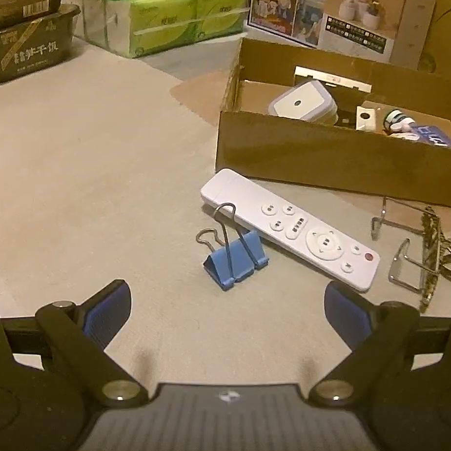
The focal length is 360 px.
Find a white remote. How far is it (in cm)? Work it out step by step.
Position in the image: (348, 261)
Endpoints: (208, 181), (374, 276)
Size in pixels = sqrt((374 - 208)**2 + (276 - 181)**2) = 191 px
Real size ~ 14.6 cm
Distance from the camera = focal length * real size / size in pixels = 360 * 14.6 / 191 = 27.5 cm
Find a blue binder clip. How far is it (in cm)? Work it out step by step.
Position in the image: (231, 263)
Endpoints: (203, 266), (258, 234)
Size in pixels = sqrt((258 - 203)**2 + (266 - 234)**2) = 64 px
Real size ~ 4.3 cm
Distance from the camera = focal length * real size / size in pixels = 360 * 4.3 / 64 = 24.2 cm
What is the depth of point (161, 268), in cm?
24.6
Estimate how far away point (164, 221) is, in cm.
27.9
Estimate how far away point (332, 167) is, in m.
0.306
